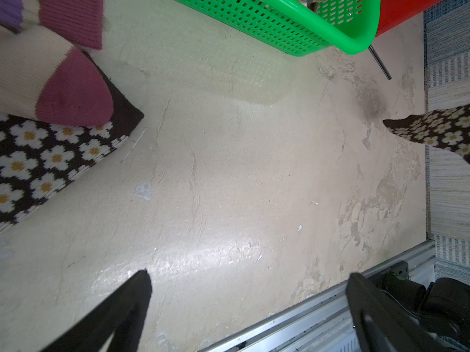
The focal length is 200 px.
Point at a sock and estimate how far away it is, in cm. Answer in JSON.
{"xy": [43, 83], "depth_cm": 14.2}
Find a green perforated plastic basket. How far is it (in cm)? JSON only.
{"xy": [280, 22], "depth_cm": 21.8}
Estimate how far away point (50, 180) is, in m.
0.151
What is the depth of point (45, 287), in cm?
15.9
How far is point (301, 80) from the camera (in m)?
0.308
